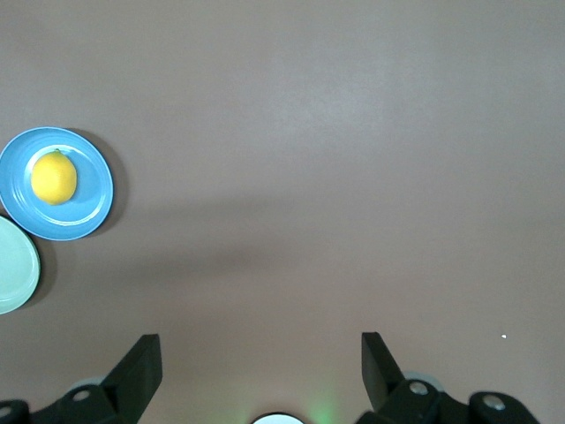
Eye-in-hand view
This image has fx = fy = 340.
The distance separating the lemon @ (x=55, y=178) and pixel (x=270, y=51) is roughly 41 centimeters.
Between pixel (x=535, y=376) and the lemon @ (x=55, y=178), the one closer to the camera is the lemon @ (x=55, y=178).
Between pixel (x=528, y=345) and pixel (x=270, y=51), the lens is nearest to pixel (x=270, y=51).
